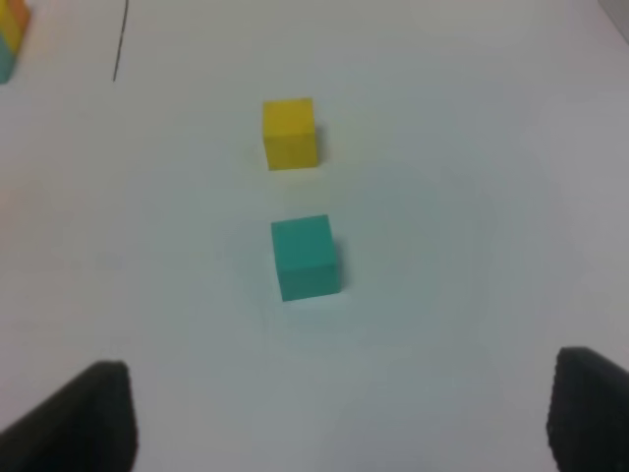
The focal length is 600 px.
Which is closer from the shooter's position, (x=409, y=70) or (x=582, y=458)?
(x=582, y=458)

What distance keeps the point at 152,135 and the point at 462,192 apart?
26.5 cm

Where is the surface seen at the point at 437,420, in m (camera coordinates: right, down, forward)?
(0.071, 0.108, 0.353)

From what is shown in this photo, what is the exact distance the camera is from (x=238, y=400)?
36.5 cm

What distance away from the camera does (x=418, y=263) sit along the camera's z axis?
0.42m

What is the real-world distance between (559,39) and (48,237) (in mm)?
487

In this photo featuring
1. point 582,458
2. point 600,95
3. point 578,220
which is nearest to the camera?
point 582,458

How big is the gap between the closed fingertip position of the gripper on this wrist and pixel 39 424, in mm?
53

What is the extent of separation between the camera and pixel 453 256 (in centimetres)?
42.5

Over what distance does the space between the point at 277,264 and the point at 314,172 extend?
0.401ft

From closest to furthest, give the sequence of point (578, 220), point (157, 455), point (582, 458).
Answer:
point (582, 458)
point (157, 455)
point (578, 220)

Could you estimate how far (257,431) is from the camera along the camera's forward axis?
354 mm

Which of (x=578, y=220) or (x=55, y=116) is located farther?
(x=55, y=116)

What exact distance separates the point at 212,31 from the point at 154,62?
0.07 metres

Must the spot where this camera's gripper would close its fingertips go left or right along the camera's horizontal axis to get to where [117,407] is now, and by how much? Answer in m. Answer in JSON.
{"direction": "left", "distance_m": 0.039}

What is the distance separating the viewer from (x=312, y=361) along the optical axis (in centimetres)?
38.0

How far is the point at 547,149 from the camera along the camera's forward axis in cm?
48.7

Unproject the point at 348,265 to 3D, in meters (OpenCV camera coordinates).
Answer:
(0.023, 0.021, 0.424)

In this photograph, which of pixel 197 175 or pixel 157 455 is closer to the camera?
pixel 157 455

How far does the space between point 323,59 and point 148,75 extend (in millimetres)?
166

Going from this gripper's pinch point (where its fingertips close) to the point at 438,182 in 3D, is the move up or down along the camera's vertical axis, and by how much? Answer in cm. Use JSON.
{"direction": "up", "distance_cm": 7.3}

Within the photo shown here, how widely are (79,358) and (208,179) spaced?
169 mm

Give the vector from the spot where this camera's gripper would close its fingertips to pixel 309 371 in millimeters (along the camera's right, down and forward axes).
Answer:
(-7, 54, 255)

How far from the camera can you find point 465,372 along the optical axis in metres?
0.37

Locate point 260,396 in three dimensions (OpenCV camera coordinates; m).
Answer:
(-0.034, 0.098, 0.367)

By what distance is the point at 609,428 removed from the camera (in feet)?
0.32

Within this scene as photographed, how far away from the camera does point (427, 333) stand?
1.275ft
